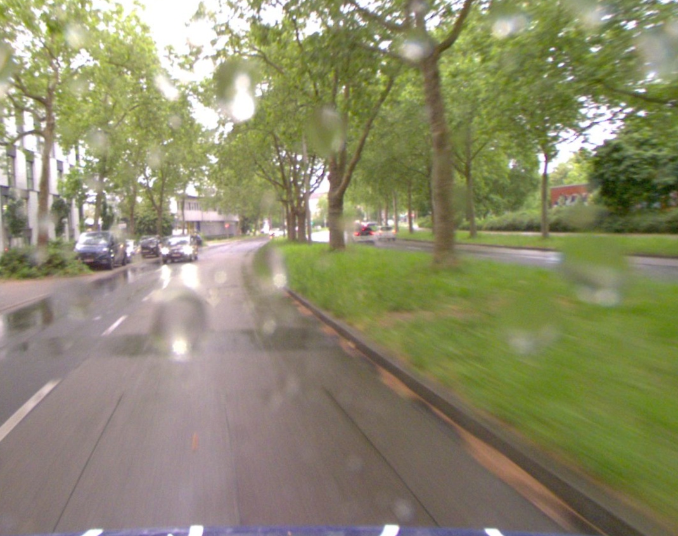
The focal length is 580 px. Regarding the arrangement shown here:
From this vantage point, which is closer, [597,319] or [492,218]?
[597,319]

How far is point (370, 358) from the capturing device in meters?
8.07

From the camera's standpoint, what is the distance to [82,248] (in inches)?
1038

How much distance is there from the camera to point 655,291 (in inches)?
511

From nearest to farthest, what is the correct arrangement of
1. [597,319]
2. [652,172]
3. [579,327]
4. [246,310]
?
1. [579,327]
2. [597,319]
3. [246,310]
4. [652,172]

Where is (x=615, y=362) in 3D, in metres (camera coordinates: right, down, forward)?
(2.39, 0.85, 6.18)

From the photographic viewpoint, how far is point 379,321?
10.2 metres

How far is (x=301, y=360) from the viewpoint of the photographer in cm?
856

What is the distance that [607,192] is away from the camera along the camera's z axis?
42527 millimetres

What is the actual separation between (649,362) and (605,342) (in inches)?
38.5

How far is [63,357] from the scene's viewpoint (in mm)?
7656

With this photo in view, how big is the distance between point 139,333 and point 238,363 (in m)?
2.37

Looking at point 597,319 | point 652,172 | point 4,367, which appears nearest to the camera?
point 4,367

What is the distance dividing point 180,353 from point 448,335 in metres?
3.57

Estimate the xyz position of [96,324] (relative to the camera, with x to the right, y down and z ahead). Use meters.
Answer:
(-4.81, 1.14, 10.62)

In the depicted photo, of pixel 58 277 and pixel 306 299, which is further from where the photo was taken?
pixel 58 277

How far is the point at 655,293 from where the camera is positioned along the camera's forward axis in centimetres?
1300

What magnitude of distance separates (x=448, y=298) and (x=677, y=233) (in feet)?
92.6

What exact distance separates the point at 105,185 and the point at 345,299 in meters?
27.9

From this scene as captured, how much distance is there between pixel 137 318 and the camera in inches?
440

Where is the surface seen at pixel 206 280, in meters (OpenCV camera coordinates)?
(-5.79, 0.52, 23.79)

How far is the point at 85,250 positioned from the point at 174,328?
19.1 metres
